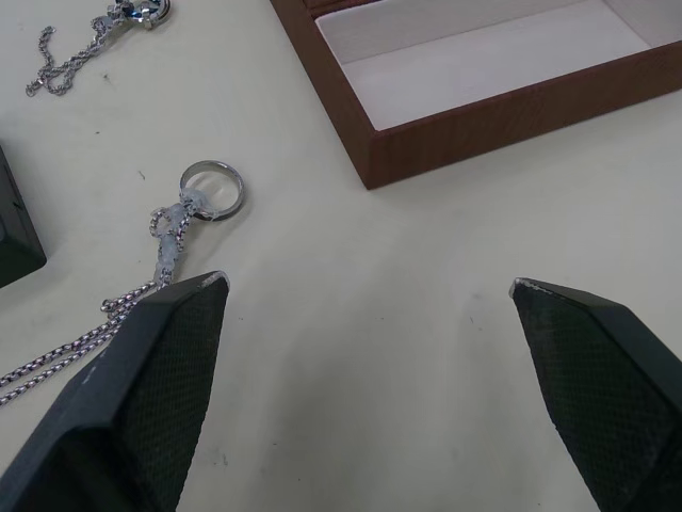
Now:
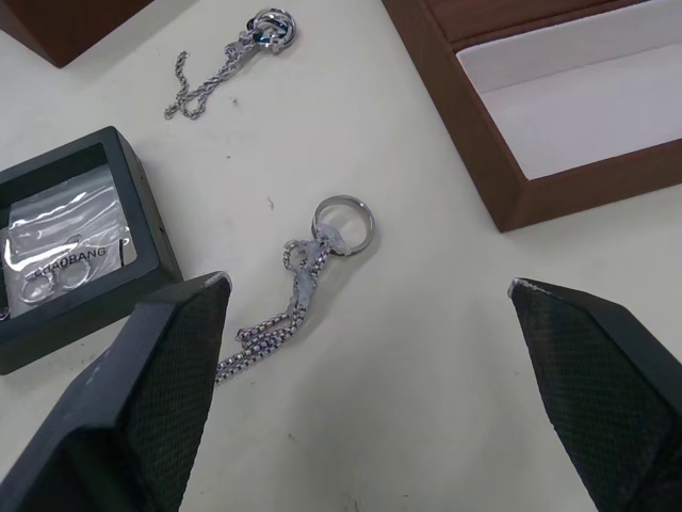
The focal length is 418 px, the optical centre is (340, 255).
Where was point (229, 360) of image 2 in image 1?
[93, 331]
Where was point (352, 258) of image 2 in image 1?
[223, 222]
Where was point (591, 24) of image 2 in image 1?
out of view
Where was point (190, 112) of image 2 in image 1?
[54, 88]
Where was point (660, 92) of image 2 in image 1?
[511, 59]
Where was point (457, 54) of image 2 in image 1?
[316, 20]
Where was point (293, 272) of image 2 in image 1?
[158, 238]
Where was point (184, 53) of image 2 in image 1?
[50, 29]
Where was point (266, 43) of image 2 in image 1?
[139, 18]
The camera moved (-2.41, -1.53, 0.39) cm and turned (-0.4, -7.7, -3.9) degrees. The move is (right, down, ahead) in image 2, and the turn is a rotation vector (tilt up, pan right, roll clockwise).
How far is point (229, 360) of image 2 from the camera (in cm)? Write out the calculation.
Same point in image 1: (93, 331)
Lens distortion: small
Corrected for the turn = (93, 331) rotated by (0.4, 7.7, 3.9) degrees = (160, 309)
Disparity in x = 160 - 229 = -69 px
Pixels from centre = 160 - 340 = -180 px
Depth = (focal length * move right - pixels from centre * move ahead) / disparity = (418 * (-2.41) - (-180) * 0.39) / (-69) = (-1007.38 - (-70.2)) / (-69) = -937.18 / (-69) = 13.6 cm
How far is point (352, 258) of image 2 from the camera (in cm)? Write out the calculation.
Same point in image 1: (223, 222)
Lens distortion: small
Corrected for the turn = (223, 222) rotated by (0.4, 7.7, 3.9) degrees = (284, 214)
Disparity in x = 284 - 352 = -68 px
Pixels from centre = 284 - 340 = -56 px
Depth = (focal length * move right - pixels from centre * move ahead) / disparity = (418 * (-2.41) - (-56) * 0.39) / (-68) = (-1007.38 - (-21.84)) / (-68) = -985.54 / (-68) = 14.5 cm
